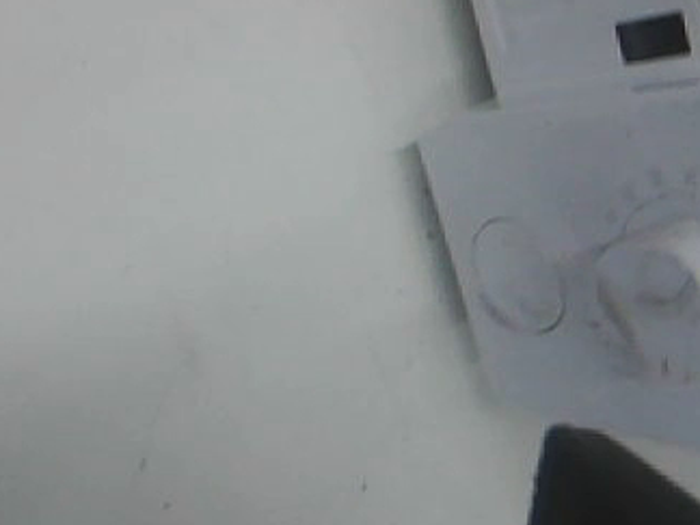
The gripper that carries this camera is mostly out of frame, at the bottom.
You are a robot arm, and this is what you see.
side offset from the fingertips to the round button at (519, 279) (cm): 8.9 to the right
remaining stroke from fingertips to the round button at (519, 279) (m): 0.188
